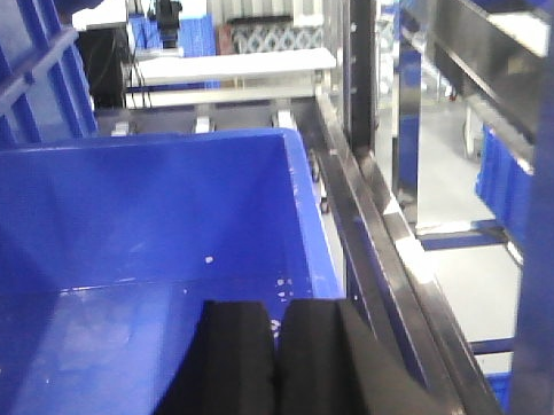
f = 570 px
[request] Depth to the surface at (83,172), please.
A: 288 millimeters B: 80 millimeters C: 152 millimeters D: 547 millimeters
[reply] D
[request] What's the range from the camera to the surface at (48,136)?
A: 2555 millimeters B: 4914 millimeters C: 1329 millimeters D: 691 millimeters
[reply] D
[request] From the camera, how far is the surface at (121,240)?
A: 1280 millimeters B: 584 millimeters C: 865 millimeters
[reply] B
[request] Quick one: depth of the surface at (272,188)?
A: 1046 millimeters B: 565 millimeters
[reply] B
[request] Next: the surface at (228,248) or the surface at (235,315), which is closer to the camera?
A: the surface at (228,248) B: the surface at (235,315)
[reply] B
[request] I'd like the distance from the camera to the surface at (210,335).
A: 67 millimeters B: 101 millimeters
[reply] B
